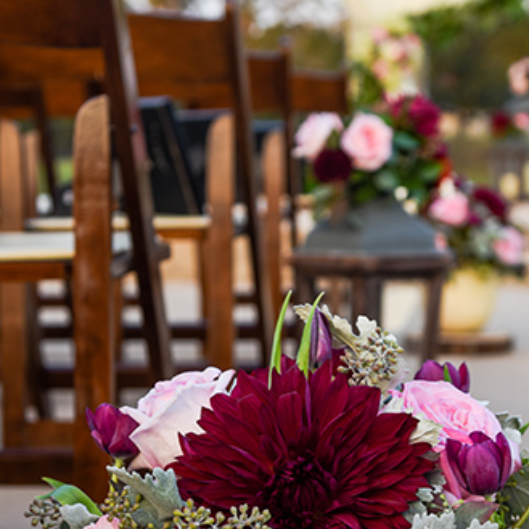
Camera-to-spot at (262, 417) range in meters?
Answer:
1.4
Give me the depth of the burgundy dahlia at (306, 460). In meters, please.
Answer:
1.4
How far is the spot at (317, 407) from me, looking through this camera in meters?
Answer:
1.4
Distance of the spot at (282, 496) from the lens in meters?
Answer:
1.4
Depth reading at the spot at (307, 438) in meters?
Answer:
1.4
